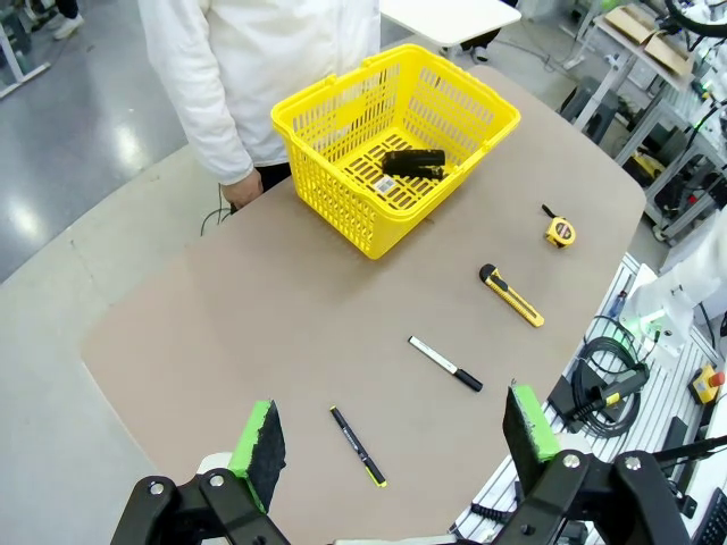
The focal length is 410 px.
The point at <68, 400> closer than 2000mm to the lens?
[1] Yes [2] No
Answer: 1
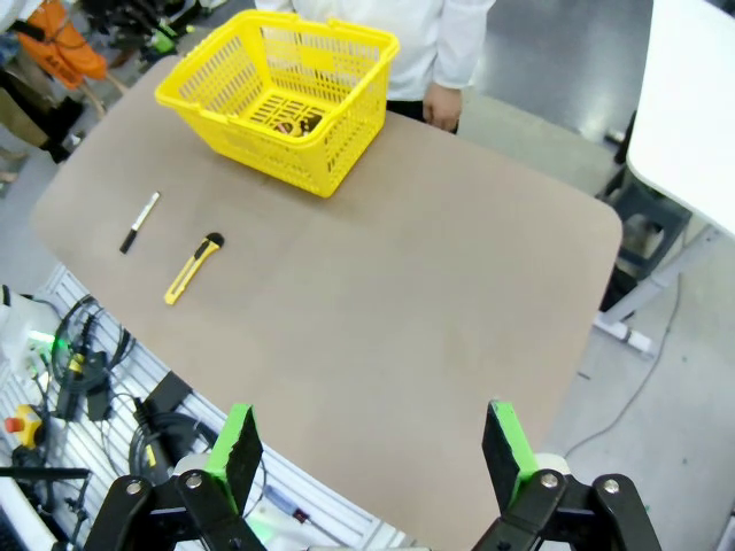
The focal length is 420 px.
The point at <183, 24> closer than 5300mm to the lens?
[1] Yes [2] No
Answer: 1
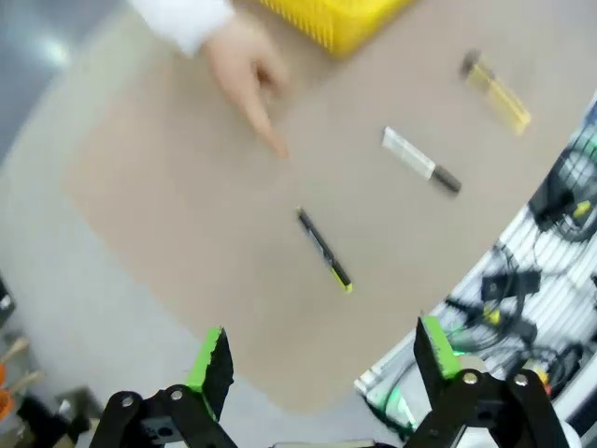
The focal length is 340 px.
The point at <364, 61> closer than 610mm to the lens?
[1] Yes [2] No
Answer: 1
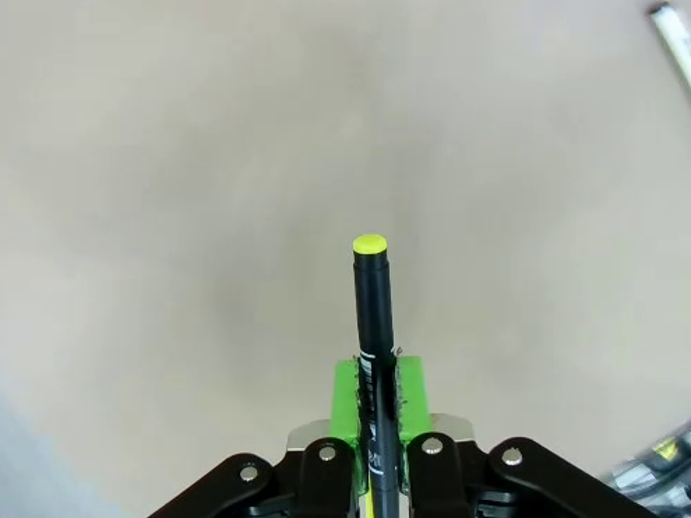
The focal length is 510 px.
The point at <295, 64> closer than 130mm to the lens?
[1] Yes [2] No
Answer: 2
